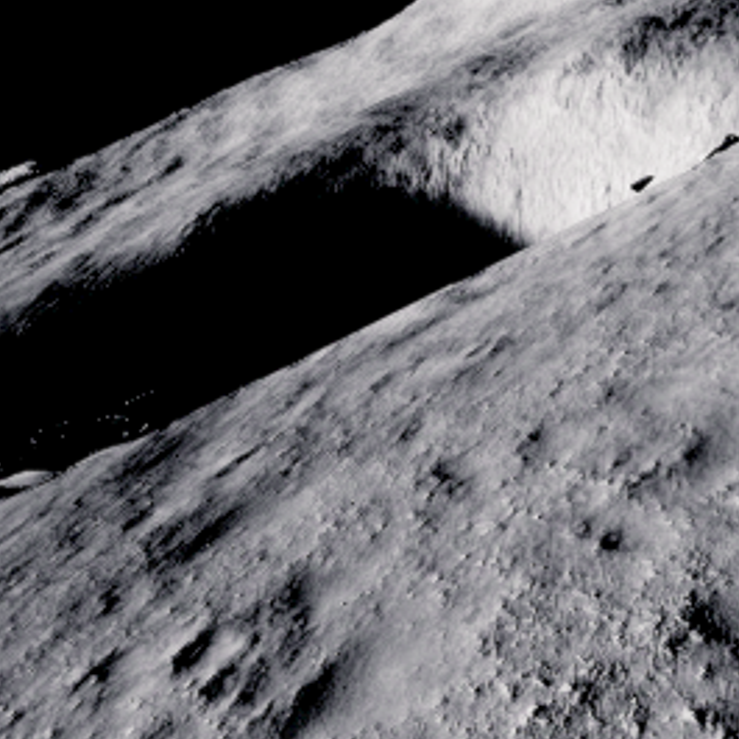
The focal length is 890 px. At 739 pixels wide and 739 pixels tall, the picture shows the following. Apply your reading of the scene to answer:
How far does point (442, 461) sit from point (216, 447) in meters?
4.99

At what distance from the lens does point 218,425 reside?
15075mm

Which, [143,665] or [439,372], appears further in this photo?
[439,372]

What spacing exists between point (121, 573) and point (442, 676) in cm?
552

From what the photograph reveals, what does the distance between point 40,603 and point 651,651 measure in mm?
7875

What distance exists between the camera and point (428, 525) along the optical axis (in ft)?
29.3

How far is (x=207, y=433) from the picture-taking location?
585 inches

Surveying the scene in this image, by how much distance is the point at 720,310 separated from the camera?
35.8ft

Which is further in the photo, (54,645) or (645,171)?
(645,171)

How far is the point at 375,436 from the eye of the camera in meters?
11.6

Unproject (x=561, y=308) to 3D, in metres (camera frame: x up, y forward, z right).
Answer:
(0.84, 13.27, 2.78)

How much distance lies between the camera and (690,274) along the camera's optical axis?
40.8 feet

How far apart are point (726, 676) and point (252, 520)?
629 cm

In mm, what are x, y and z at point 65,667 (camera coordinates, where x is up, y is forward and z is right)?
(-3205, 9177, -3250)

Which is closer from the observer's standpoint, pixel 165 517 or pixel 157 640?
pixel 157 640

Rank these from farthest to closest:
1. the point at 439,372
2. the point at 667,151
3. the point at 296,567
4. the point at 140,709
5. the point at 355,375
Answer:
the point at 667,151 → the point at 355,375 → the point at 439,372 → the point at 296,567 → the point at 140,709

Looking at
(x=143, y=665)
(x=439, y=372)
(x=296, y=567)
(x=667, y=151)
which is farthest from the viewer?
(x=667, y=151)

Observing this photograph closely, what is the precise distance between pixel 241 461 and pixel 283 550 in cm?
328

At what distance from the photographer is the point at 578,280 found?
14142 millimetres

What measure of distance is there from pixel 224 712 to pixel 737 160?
49.0ft

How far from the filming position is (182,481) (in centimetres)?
1304

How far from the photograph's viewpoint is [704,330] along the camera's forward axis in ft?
34.8

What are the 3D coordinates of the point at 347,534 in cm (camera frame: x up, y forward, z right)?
(-180, 944, -26)
